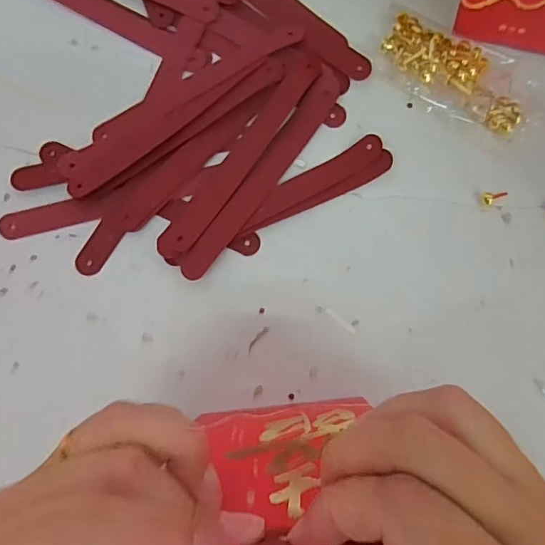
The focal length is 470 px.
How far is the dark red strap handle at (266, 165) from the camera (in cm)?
25.4
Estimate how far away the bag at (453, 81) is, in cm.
25.8
